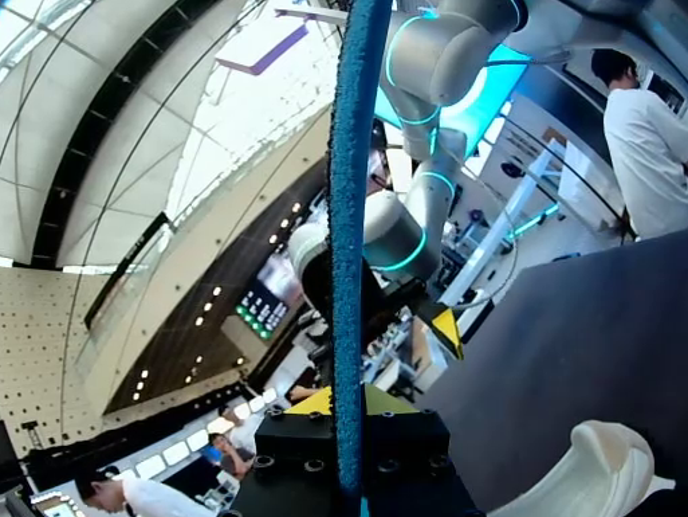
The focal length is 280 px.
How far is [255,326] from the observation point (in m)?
6.707

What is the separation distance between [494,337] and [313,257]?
66.2 centimetres

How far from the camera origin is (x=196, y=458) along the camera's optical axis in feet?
15.461

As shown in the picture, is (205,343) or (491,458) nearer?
(491,458)

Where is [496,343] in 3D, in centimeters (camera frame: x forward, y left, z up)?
(64.8, -40.3, -21.9)

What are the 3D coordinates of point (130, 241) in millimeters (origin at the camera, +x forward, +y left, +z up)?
(4564, 4322, 423)

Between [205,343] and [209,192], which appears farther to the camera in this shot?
[205,343]

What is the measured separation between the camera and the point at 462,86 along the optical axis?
0.306 m

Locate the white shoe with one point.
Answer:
(584, 482)

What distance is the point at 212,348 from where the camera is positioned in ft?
22.041

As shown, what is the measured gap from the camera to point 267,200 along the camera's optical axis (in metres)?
5.670

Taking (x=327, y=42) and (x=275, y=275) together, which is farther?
(x=275, y=275)

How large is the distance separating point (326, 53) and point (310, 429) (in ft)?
18.477

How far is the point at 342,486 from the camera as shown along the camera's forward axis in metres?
0.061

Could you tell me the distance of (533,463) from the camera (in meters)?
0.224

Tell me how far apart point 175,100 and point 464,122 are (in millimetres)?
4531

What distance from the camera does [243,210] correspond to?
5.463 metres

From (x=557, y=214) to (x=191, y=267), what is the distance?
6.526 meters
